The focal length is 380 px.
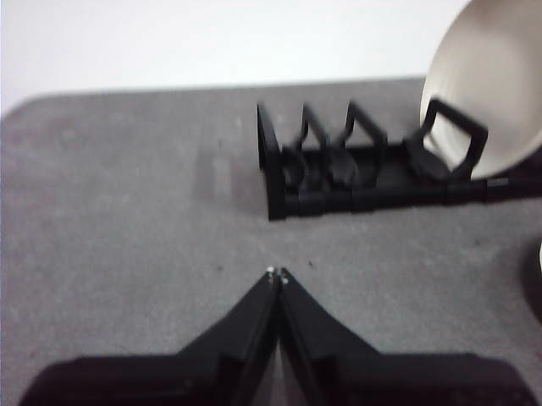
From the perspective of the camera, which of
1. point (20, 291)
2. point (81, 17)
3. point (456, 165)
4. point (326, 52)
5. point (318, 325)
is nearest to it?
point (318, 325)

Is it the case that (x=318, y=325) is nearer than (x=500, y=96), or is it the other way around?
(x=318, y=325)

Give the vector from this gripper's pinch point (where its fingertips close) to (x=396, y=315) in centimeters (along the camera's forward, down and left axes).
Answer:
(13.4, 5.1, -8.3)

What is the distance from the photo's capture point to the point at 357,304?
0.28 m

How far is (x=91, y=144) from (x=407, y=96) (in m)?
0.51

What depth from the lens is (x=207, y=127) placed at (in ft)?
1.80

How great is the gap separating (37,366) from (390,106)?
22.35 inches

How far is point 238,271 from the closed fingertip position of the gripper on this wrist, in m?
0.18

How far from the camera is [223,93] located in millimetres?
680

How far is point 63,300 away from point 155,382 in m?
0.27

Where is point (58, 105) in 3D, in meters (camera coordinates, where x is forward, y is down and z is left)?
(0.629, -0.160, 0.355)

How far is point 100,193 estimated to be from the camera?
1.309 ft

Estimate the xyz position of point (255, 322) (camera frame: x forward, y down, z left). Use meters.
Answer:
(0.092, 0.029, 0.005)

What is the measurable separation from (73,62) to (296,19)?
15.61 inches

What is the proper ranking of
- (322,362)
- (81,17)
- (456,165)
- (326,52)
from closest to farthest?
(322,362)
(456,165)
(81,17)
(326,52)

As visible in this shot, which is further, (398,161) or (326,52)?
(326,52)

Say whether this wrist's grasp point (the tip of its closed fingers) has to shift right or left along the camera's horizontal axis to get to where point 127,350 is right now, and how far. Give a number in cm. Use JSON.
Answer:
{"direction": "left", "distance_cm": 9.5}

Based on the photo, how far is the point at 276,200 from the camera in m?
0.35

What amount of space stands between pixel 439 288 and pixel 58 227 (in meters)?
0.33

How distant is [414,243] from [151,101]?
1.632ft

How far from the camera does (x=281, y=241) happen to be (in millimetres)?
335

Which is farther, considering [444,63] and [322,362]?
[444,63]

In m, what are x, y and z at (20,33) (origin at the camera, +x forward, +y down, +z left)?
(0.629, -0.280, 0.420)

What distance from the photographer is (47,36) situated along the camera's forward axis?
638 millimetres

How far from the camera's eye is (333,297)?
281mm

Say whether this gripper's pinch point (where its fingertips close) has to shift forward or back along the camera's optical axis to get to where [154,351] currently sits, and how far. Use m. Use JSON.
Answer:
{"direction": "forward", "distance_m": 0.112}

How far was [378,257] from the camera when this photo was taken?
31.7 cm
